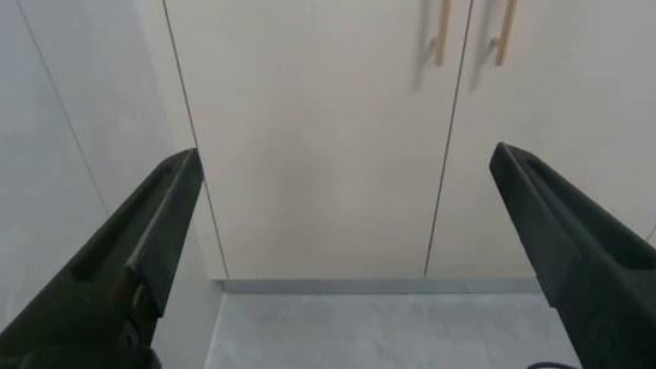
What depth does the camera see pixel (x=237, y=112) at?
~0.577 m
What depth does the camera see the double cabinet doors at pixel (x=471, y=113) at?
~0.595 m
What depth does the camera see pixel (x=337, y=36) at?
~0.521 m
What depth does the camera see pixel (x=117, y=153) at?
~0.459 m
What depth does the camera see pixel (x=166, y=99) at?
~0.563 m
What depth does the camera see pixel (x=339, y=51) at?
~0.532 m
